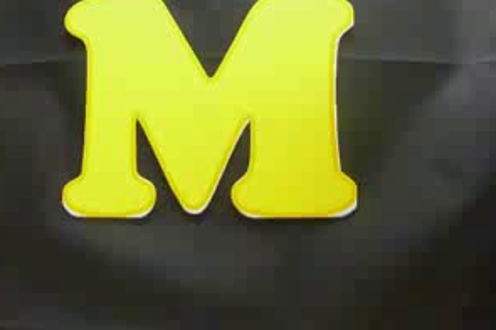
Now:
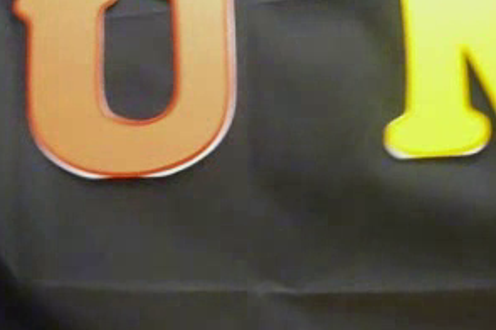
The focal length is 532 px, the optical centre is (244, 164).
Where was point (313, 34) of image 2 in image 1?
[18, 98]
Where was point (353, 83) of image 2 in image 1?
[45, 144]
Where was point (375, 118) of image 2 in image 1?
[58, 178]
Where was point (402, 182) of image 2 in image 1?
[80, 237]
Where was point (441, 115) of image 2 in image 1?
[110, 179]
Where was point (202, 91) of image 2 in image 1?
out of view
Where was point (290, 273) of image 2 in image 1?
out of view
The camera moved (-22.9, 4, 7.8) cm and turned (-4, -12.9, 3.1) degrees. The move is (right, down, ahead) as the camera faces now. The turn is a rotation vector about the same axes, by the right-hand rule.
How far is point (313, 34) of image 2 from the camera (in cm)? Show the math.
Same point in image 1: (18, 98)
Lens distortion: too large to triangulate
Depth: about 57.7 cm
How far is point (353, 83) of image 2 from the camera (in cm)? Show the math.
Same point in image 1: (45, 144)
Lens distortion: too large to triangulate
Depth: about 56.9 cm
